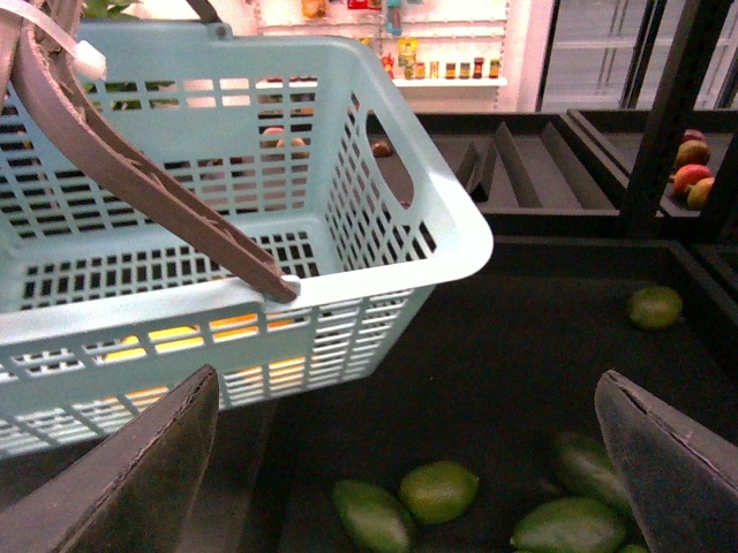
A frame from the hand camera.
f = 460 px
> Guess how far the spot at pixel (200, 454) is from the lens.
In camera coordinates, the spot at pixel (200, 454) has a depth of 8.9cm.
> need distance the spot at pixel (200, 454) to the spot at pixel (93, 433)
The segment joining the spot at pixel (200, 454) and the spot at pixel (93, 433) has a length of 24.9cm.
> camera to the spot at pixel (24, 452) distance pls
The spot at pixel (24, 452) sits 27.6cm from the camera.
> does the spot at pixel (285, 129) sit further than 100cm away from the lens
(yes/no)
No.
